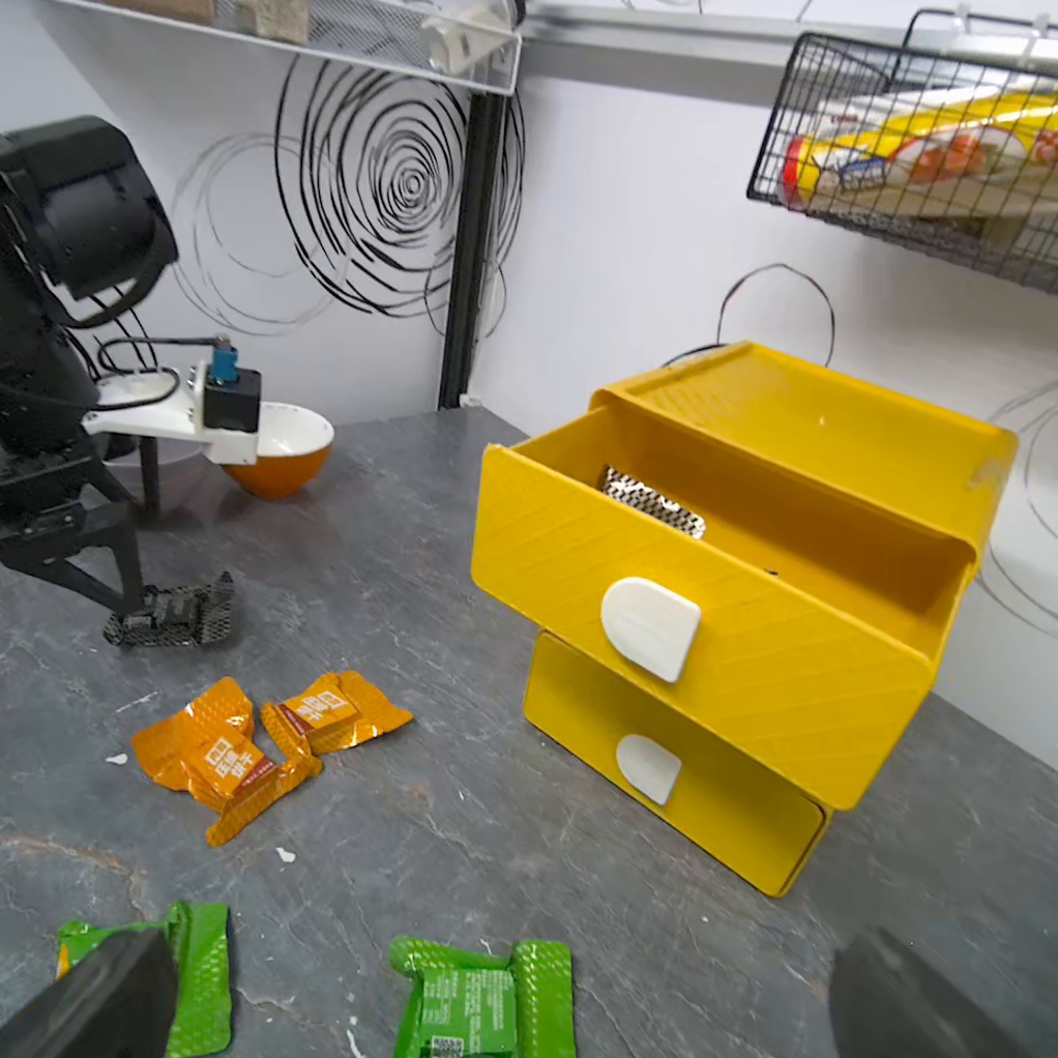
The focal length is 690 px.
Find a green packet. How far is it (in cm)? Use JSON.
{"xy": [490, 1016], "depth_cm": 30.6}
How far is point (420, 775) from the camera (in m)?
0.429
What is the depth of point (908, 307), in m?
0.585
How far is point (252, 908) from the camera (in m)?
0.344
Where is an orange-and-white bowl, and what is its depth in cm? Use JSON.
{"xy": [275, 480], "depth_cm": 63.8}
